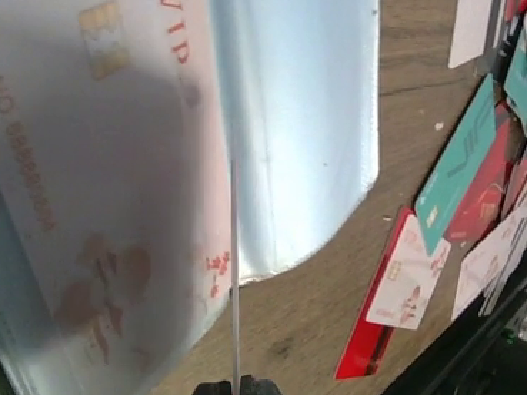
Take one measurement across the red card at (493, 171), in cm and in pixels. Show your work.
Actual size ~ 7.2 cm
Endpoints: (465, 241), (509, 133)
Apparent size = sqrt((509 - 465)**2 + (241 - 133)**2) = 117 px
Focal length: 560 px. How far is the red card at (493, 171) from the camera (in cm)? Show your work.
Depth = focal length * actual size / apparent size = 560 * 7.2 / 117 = 34.5 cm
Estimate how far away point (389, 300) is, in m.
0.273
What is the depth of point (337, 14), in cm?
14.3
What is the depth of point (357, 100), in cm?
16.4
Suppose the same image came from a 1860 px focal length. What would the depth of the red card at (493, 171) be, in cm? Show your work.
Depth = focal length * actual size / apparent size = 1860 * 7.2 / 117 = 114.5 cm
